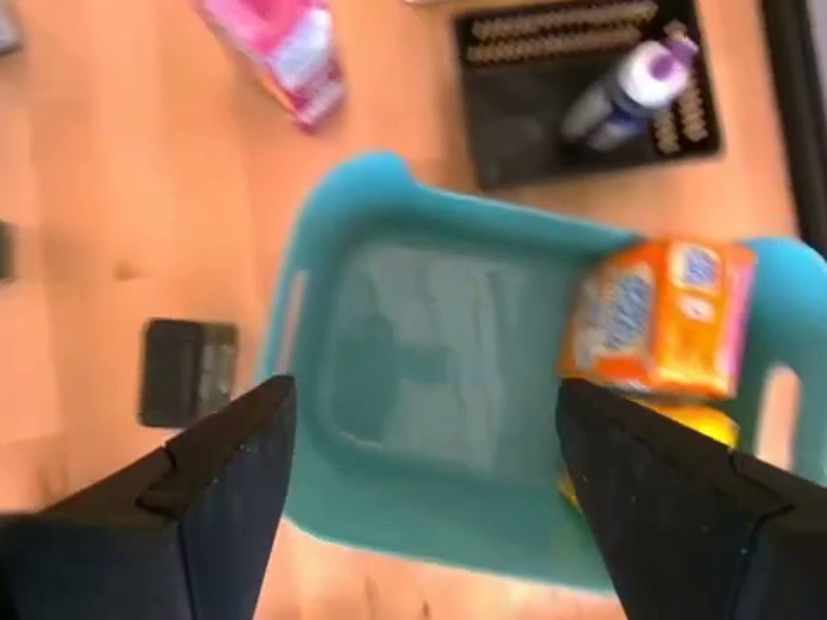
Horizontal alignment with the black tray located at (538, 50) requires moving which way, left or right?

Right

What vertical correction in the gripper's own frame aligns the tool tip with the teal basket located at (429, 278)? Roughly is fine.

Down by 6cm

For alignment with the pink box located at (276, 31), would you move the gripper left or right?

Left

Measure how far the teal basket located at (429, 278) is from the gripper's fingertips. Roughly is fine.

27cm

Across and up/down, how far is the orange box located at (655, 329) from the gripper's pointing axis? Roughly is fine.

Right by 12cm, down by 5cm

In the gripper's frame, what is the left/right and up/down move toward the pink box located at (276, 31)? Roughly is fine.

Left by 6cm, up by 9cm

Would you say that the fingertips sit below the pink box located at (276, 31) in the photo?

Yes

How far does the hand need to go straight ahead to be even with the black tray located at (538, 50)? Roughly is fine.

32cm

